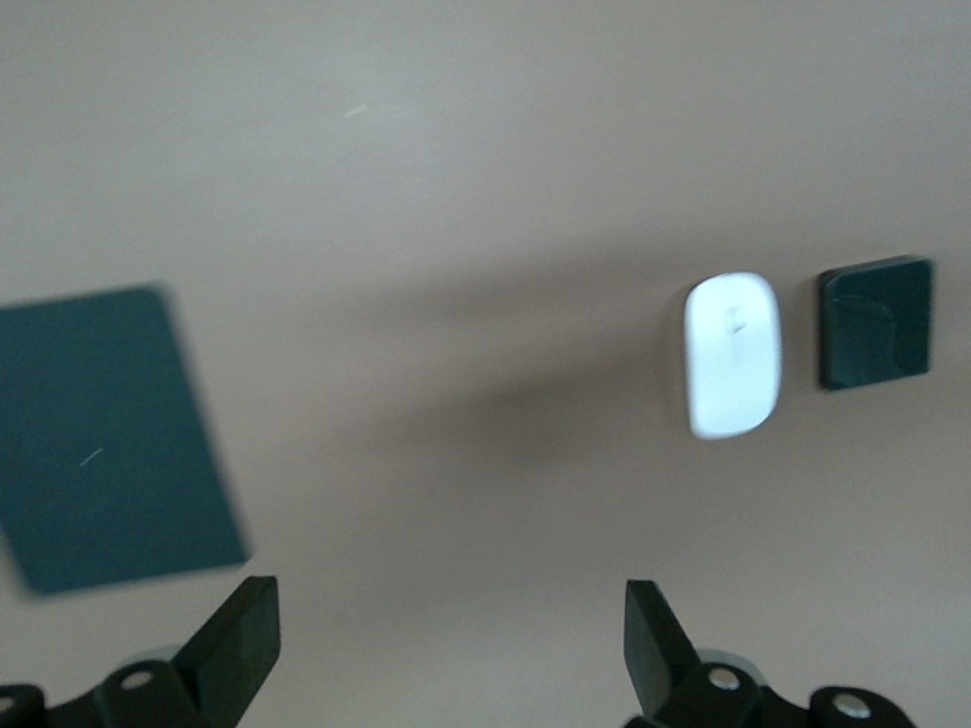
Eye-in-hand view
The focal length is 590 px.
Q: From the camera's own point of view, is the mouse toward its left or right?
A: Right.
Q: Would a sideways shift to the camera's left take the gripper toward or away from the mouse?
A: Away from.
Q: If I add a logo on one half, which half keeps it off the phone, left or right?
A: Left.
